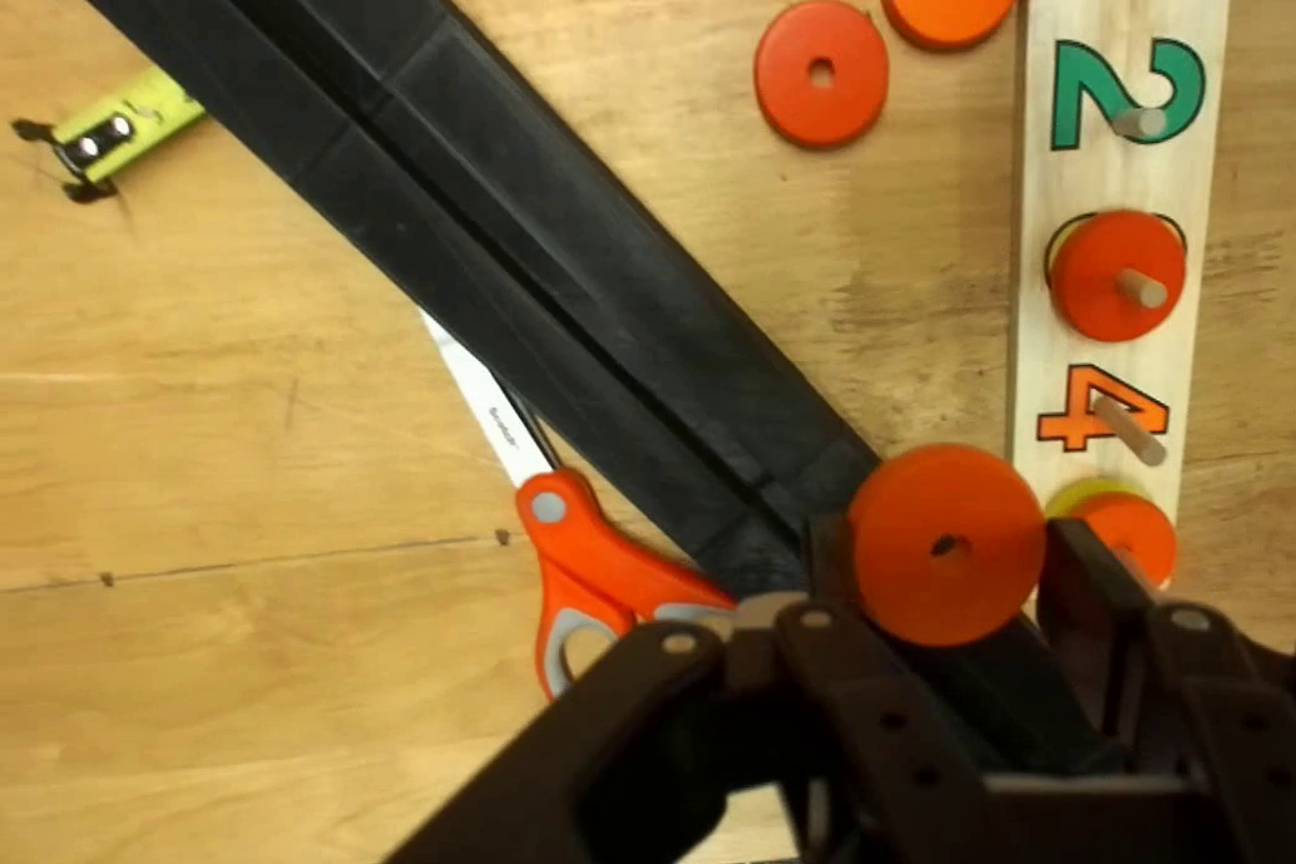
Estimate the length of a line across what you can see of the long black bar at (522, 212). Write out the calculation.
Real span ≈ 6.5 cm
Edge pixels: (430, 313), (585, 145)
Span in the image = √((585 - 430)² + (313 - 145)²) = 229 px
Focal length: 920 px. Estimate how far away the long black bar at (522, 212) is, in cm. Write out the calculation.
Depth = focal length × real span / span in the image = 920 × 6.5 / 229 = 26.1 cm
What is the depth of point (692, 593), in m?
0.304
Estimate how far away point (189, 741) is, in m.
0.332
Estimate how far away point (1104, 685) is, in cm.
13.7
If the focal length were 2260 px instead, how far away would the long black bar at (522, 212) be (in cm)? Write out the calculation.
Depth = focal length × real span / span in the image = 2260 × 6.5 / 229 = 64.1 cm
